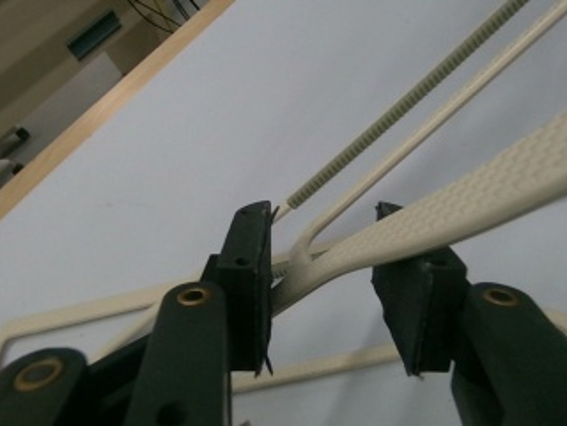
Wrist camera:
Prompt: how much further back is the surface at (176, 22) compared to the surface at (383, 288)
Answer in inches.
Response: 57.4 inches.

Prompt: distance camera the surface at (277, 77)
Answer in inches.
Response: 12.1 inches.

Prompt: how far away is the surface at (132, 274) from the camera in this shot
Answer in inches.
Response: 8.9 inches.

